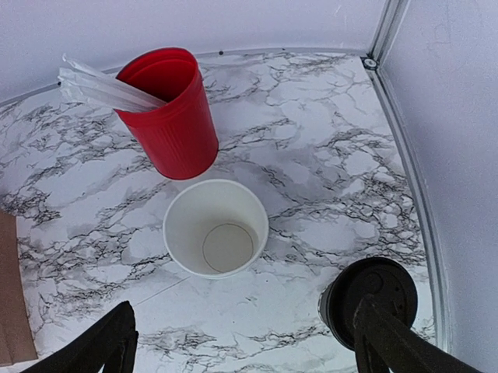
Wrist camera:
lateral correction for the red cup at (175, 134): 74 millimeters to the left
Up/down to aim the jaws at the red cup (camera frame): Up
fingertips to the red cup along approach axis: 221 millimeters
